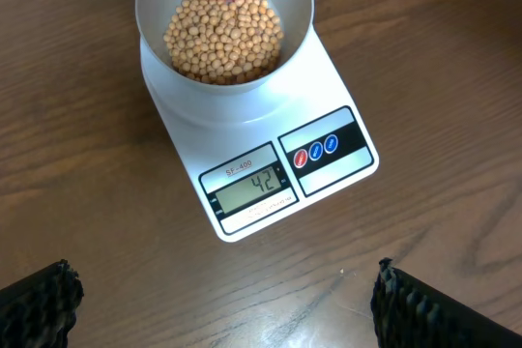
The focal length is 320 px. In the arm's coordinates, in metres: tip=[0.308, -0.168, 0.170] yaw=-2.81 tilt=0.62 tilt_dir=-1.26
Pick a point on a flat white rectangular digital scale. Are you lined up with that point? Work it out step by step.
Flat white rectangular digital scale: at (183, 115)
Where the gripper would land if it went straight down: (224, 246)
Gap right in the picture ≈ -0.033 m
Gap up in the picture ≈ 0.102 m
Picture right, in the arm's axes = (cos(yaw), sin(yaw)) = (cos(-2.81), sin(-2.81)) = (-0.946, -0.326)
Picture up, in the arm's axes = (-sin(yaw), cos(yaw)) = (0.326, -0.946)
Move = gap right × picture right + gap up × picture up = -0.033 × (-0.946, -0.326) + 0.102 × (0.326, -0.946) = (0.064, -0.086) m
Goal = tip + move = (0.308, -0.168) + (0.064, -0.086) = (0.372, -0.254) m
Length of the move = √(0.064² + (-0.086)²) = 0.107 m
Lined up (within 0.02 m)? 0.107 ≥ 0.02, so no
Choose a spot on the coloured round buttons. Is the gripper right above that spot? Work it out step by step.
Coloured round buttons: at (317, 150)
Where the gripper would land if it went straight down: (224, 246)
Gap right in the picture ≈ 0.077 m
Gap up in the picture ≈ 0.080 m
Picture right, in the arm's axes = (cos(yaw), sin(yaw)) = (cos(-2.81), sin(-2.81)) = (-0.946, -0.326)
Picture up, in the arm's axes = (-sin(yaw), cos(yaw)) = (0.326, -0.946)
Move = gap right × picture right + gap up × picture up = 0.077 × (-0.946, -0.326) + 0.080 × (0.326, -0.946) = (-0.047, -0.101) m
Goal = tip + move = (0.308, -0.168) + (-0.047, -0.101) = (0.261, -0.269) m
Length of the move = √((-0.047)² + (-0.101)²) = 0.111 m
Lined up (within 0.02 m)? 0.111 ≥ 0.02, so no
